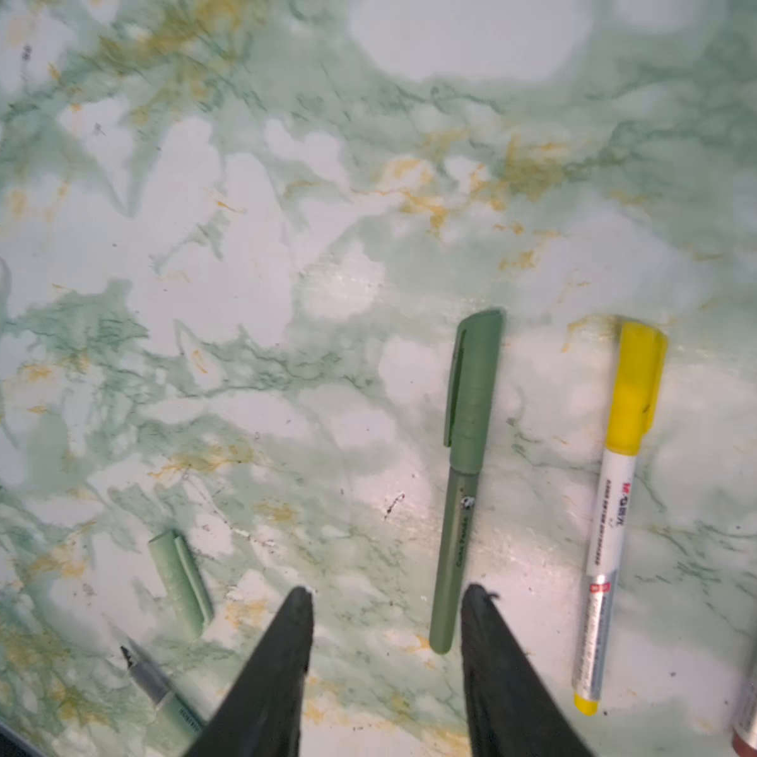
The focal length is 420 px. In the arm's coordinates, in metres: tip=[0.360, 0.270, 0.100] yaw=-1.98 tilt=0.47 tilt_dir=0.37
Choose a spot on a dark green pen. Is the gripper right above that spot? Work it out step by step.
Dark green pen: pixel (462, 484)
Spot straight below the gripper: (445, 478)
Offset right in the picture ≈ 0.006 m
Offset up in the picture ≈ -0.002 m
Picture right, in the arm's axes = (cos(yaw), sin(yaw)) = (cos(-1.98), sin(-1.98)) = (-0.398, -0.917)
Picture up, in the arm's axes = (-sin(yaw), cos(yaw)) = (0.917, -0.398)
Move = offset right * picture right + offset up * picture up = 0.006 * (-0.398, -0.917) + (-0.002) * (0.917, -0.398) = (-0.004, -0.005) m
Target = tip + move = (0.360, 0.270) + (-0.004, -0.005) = (0.356, 0.265) m
Distance to move = sqrt((-0.004)^2 + (-0.005)^2) = 0.006 m
Lined up (within 0.02 m)? 0.006 < 0.02, so yes
